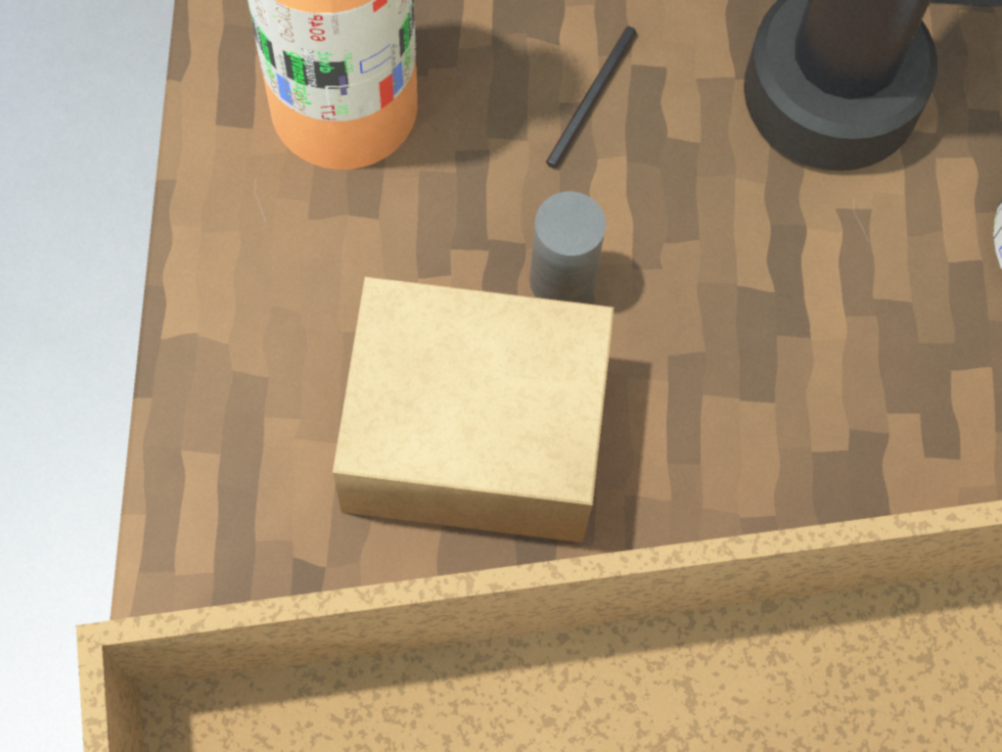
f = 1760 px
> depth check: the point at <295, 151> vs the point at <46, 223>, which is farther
The point at <46, 223>.
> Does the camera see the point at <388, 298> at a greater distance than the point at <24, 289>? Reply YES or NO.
NO.
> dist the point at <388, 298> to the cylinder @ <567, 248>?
2.7 inches.
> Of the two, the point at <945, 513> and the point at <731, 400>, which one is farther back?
The point at <731, 400>.
